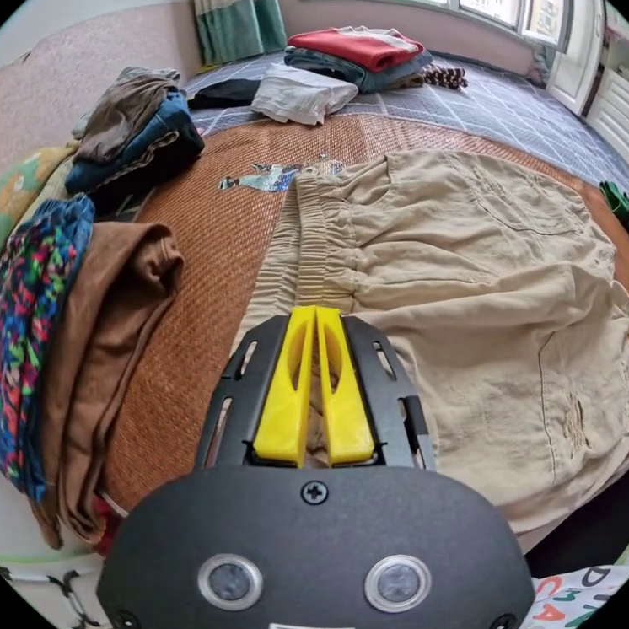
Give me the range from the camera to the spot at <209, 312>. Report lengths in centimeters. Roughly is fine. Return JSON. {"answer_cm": 23}
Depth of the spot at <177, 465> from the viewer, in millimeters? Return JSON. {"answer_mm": 172}
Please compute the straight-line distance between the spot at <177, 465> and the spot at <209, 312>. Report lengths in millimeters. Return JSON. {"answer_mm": 155}
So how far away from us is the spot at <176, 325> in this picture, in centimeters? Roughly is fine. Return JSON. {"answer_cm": 23}
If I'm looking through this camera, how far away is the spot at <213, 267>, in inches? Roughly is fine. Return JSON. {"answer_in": 10}
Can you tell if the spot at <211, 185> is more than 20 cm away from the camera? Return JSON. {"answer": true}
